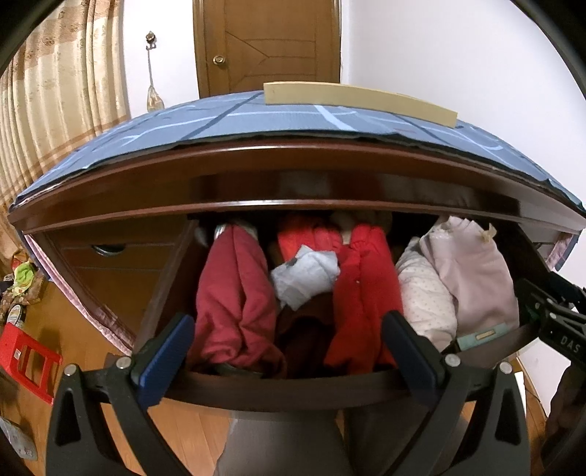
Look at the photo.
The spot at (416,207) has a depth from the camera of 13 centimetres.
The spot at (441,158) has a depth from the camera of 11 centimetres.
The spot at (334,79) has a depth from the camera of 117 centimetres.
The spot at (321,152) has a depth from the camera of 11 centimetres.
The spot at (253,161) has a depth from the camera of 11 centimetres.
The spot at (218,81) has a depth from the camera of 98 centimetres.
